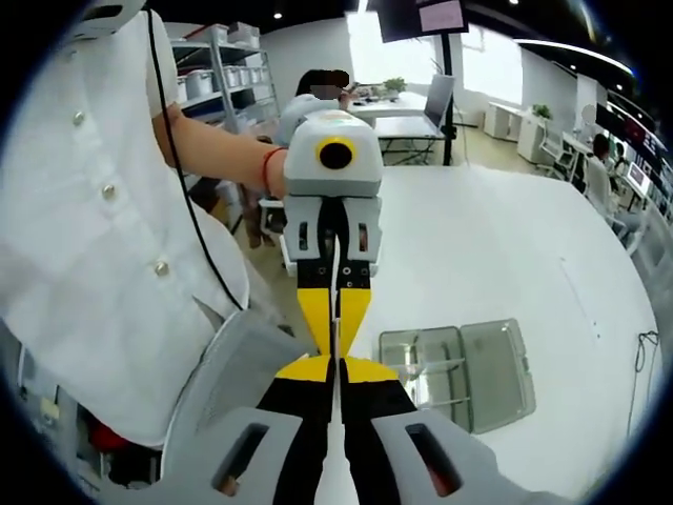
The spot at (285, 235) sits 160 mm from the camera.
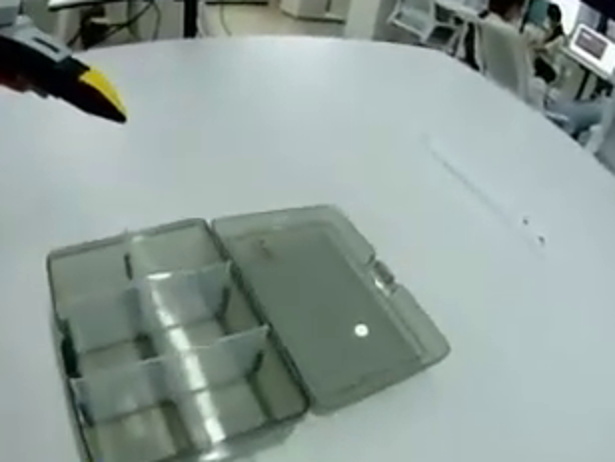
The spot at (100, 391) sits 189 mm from the camera.
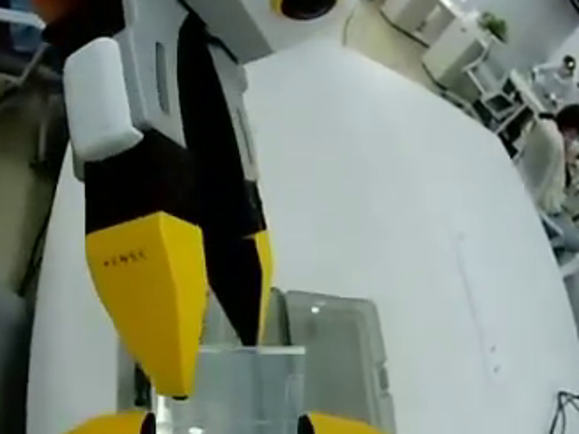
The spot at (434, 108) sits 889 mm from the camera.
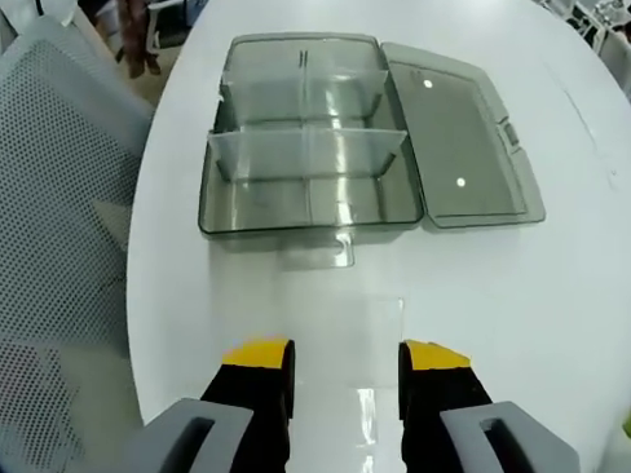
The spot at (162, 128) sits 194 mm from the camera.
